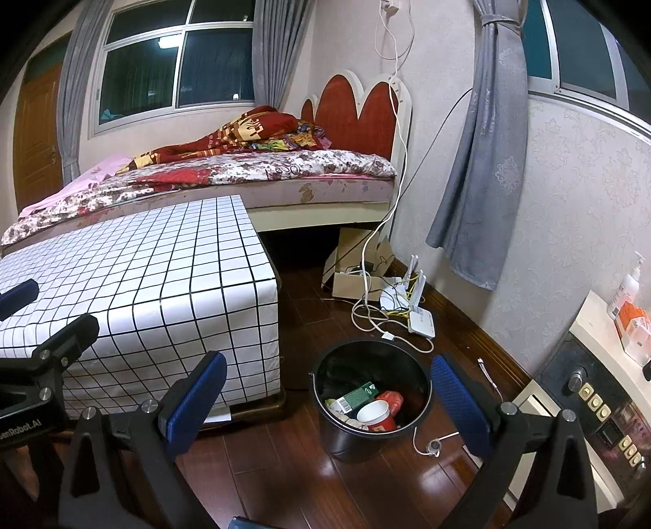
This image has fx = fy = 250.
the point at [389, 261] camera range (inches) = 39.7
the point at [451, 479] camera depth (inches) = 16.9
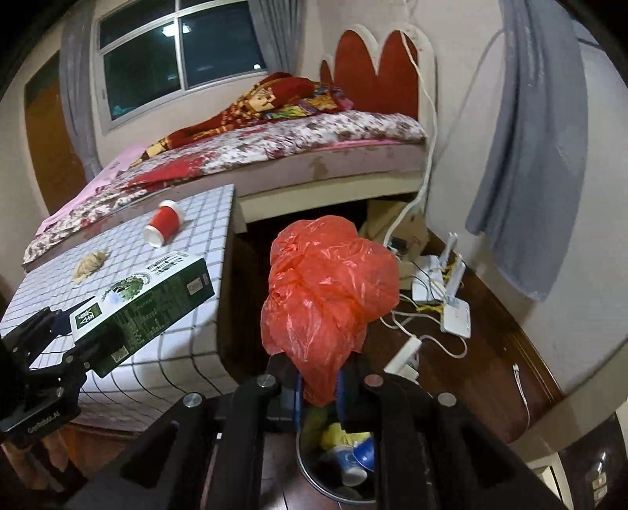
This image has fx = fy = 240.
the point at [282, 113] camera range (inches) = 46.7
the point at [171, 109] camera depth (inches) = 56.0
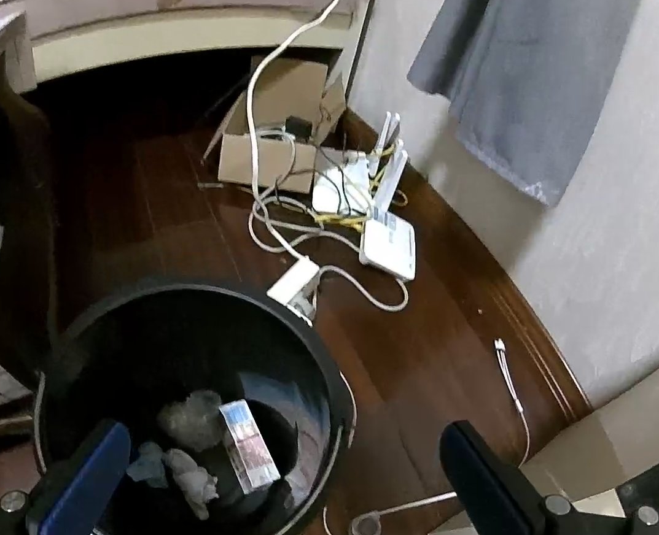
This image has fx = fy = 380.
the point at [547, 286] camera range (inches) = 23.3
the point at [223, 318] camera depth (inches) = 13.4
